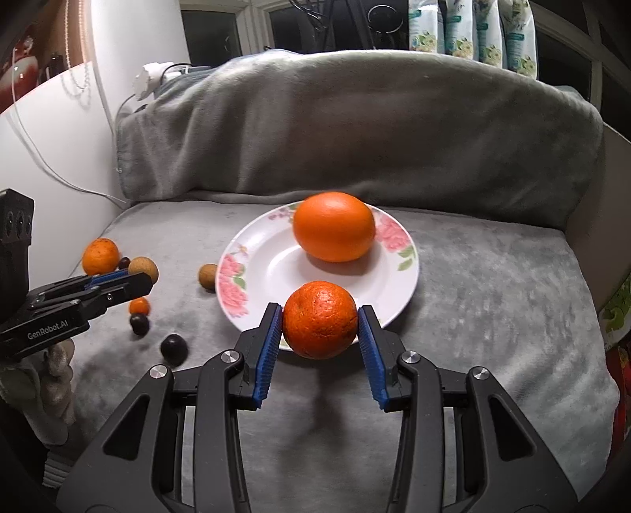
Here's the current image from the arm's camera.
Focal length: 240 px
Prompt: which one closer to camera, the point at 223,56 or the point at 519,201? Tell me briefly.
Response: The point at 519,201, by the look of it.

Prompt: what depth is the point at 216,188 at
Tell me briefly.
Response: It's 38.3 centimetres away.

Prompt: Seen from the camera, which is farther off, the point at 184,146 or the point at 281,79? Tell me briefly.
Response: The point at 184,146 is the more distant one.

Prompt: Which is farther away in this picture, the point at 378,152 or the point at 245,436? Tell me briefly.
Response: That's the point at 378,152.

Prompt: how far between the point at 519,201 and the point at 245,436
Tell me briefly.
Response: Close to 37.9 centimetres.

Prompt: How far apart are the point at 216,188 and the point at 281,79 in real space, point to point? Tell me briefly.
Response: Roughly 22.4 centimetres.

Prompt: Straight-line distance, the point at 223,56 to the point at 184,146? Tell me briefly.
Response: I'd say 75.7 centimetres.

